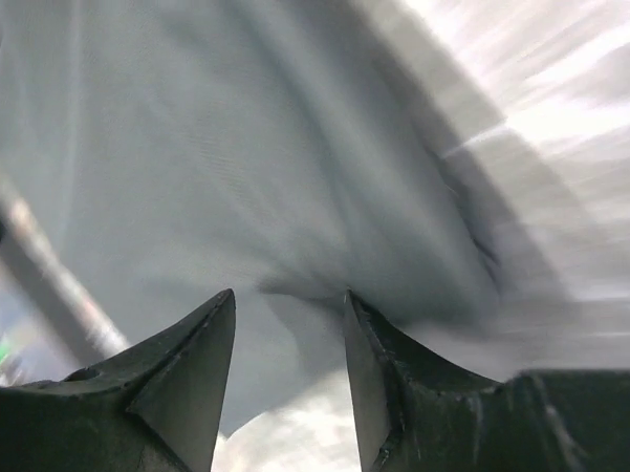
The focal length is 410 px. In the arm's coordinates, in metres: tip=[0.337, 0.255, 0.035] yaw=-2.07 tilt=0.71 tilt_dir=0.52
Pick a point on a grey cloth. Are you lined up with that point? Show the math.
Grey cloth: pixel (195, 147)
Where the gripper would land if lowered vertically: (315, 279)
Error right in the image ≈ -0.060 m
Error up in the image ≈ 0.043 m
Image right, in the arm's axes = (cos(yaw), sin(yaw)) = (cos(-2.07), sin(-2.07)) = (-0.479, -0.878)
Image up, in the arm's axes = (-sin(yaw), cos(yaw)) = (0.878, -0.479)
Move = error right × image right + error up × image up = -0.060 × (-0.479, -0.878) + 0.043 × (0.878, -0.479) = (0.066, 0.032) m
Target = tip + move = (0.337, 0.255) + (0.066, 0.032) = (0.403, 0.287) m
Length of the move = √(0.066² + 0.032²) = 0.073 m
Lined up (within 0.02 m)? 0.073 ≥ 0.02, so no
